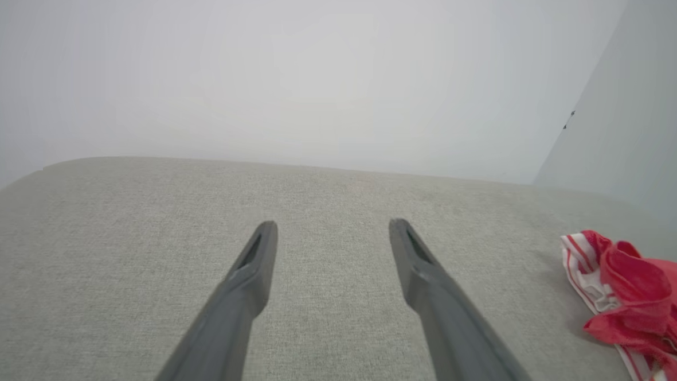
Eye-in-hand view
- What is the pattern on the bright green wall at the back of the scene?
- The back wall is pale and plain, not green.
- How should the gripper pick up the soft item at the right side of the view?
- Pinch a raised fold gently.
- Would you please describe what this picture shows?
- Two grey gripper fingers extend over a grey, fabric-like surface with crumpled red and white striped cloth at the right and pale walls behind.
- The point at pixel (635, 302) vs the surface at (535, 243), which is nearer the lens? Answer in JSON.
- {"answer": "point at pixel (635, 302)"}
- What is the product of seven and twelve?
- Eighty-four.
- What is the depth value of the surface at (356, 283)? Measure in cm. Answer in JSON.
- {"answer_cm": 25.0}
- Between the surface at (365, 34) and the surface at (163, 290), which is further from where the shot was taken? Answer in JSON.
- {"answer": "surface at (365, 34)"}
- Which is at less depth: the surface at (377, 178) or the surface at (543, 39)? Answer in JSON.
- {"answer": "surface at (377, 178)"}
